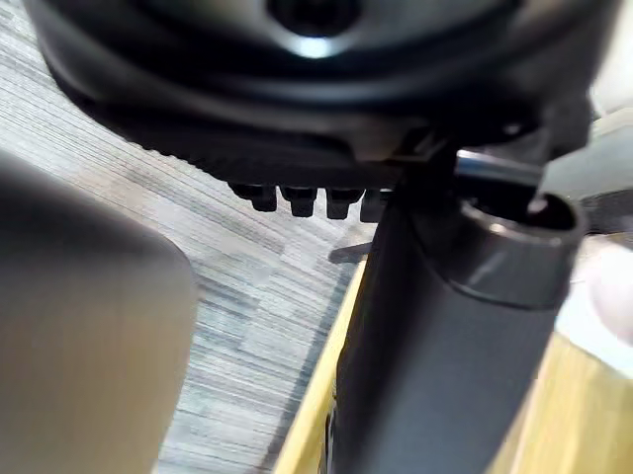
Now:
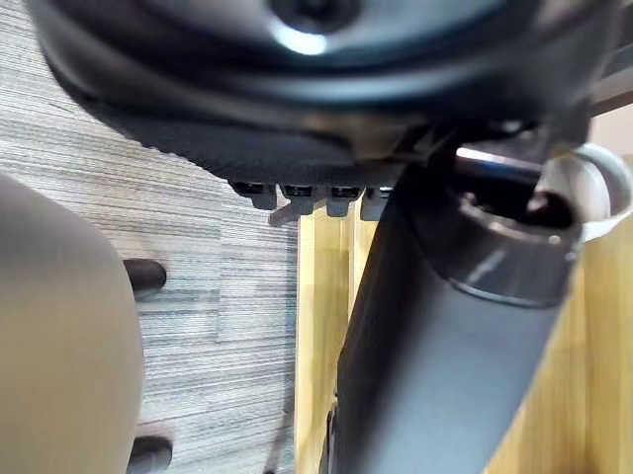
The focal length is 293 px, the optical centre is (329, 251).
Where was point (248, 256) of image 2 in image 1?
[298, 279]
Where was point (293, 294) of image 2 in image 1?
[324, 332]
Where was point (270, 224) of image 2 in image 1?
[329, 259]
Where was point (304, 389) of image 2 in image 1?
[299, 435]
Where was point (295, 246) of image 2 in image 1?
[344, 287]
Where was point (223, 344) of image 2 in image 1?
[241, 353]
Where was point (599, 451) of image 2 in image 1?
out of view
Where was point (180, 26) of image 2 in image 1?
on the gripper
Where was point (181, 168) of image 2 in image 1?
hidden
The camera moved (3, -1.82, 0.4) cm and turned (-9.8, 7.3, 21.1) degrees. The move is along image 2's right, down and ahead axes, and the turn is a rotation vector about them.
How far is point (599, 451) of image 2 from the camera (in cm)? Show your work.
Same point in image 1: out of view, so can't triangulate
Estimated depth ~ 31.5 cm
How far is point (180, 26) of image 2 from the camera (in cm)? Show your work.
Same point in image 1: it moves with the camera, so can't triangulate
Estimated depth ~ 3.7 cm
